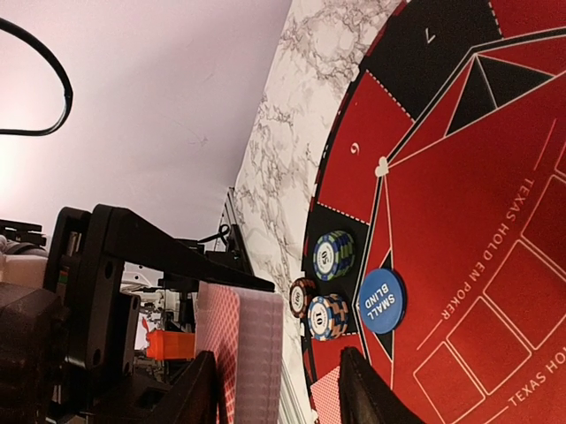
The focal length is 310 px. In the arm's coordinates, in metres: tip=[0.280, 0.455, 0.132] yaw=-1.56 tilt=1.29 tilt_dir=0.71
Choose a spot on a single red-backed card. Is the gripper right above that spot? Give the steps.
Single red-backed card: at (326, 398)
Going straight down, the gripper lands at: (468, 331)
Offset right in the picture ≈ -0.156 m
Offset up in the picture ≈ -0.061 m
Picture right, in the arm's axes = (cos(yaw), sin(yaw)) = (cos(-1.56), sin(-1.56)) = (0.011, -1.000)
Picture up, in the arm's axes = (-sin(yaw), cos(yaw)) = (1.000, 0.011)
Move = offset right × picture right + offset up × picture up = -0.156 × (0.011, -1.000) + (-0.061) × (1.000, 0.011) = (-0.063, 0.155) m
Target = tip + move = (0.280, 0.455) + (-0.063, 0.155) = (0.217, 0.610) m
Distance to move = √((-0.063)² + 0.155²) = 0.167 m
Lined up (within 0.02 m)? 0.167 ≥ 0.02, so no
